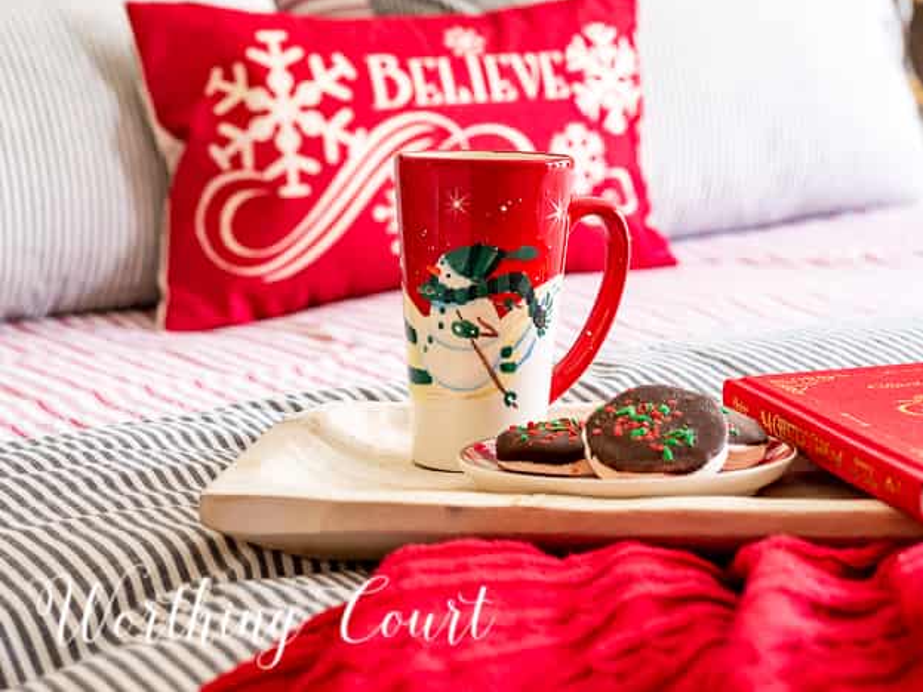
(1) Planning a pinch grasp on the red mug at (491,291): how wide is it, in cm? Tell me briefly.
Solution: The breadth of the red mug at (491,291) is about 11.3cm.
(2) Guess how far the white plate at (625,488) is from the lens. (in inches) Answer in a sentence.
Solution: The camera sees the white plate at (625,488) at a depth of 48.6in.
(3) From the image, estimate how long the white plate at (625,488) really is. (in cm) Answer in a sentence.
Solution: Based on the photo, the length of the white plate at (625,488) is estimated at 15.4cm.
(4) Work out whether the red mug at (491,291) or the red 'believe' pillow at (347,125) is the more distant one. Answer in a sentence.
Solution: As for the red mug at (491,291) and the red 'believe' pillow at (347,125), the farther away is the red 'believe' pillow.
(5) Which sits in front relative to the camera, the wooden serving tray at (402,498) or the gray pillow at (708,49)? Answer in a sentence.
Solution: Comparing the wooden serving tray at (402,498) with the gray pillow at (708,49), the nearer to the camera is the wooden serving tray.
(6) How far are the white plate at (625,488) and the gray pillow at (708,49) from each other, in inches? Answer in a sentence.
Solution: The distance separating the white plate at (625,488) and the gray pillow at (708,49) is roughly 41.9in.
